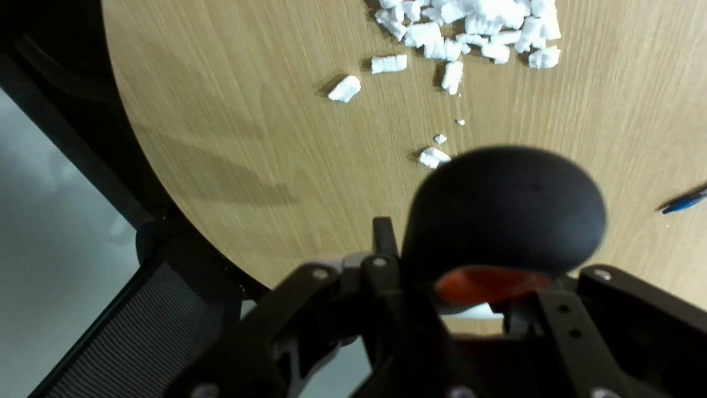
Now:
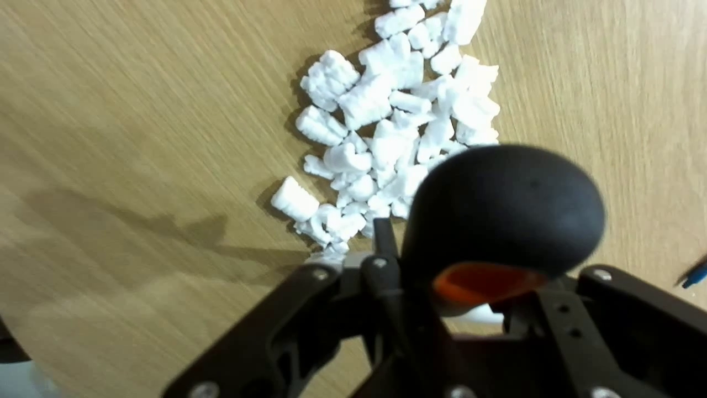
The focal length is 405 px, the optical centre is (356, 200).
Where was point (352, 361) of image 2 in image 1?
[364, 178]
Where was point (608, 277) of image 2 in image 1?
on the gripper
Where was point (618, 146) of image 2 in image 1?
[671, 41]
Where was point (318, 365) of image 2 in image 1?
on the gripper
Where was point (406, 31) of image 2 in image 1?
out of view
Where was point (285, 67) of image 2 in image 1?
out of view
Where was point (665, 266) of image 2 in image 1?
[656, 192]
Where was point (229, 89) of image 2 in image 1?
out of view
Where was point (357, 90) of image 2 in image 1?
out of view
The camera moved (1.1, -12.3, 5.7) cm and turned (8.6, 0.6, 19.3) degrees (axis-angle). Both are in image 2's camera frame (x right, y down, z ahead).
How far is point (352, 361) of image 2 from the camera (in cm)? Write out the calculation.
Same point in image 1: (364, 178)
Lens distortion: small
Without the rotation = (364, 178) rotated by (-8.6, -0.6, -19.3) degrees = (362, 237)
Disparity in y = 237 - 361 = -124 px
Pixels from centre = 237 - 200 = 37 px
Depth = (focal length * move down - pixels from centre * move ahead) / disparity = (405 * (-12.3) - 37 * 5.7) / (-124) = (-4981.5 - 210.9) / (-124) = -5192.4 / (-124) = 41.9 cm
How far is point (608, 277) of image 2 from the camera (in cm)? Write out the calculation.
Same point in image 1: it moves with the camera, so can't triangulate
Depth: about 11.6 cm
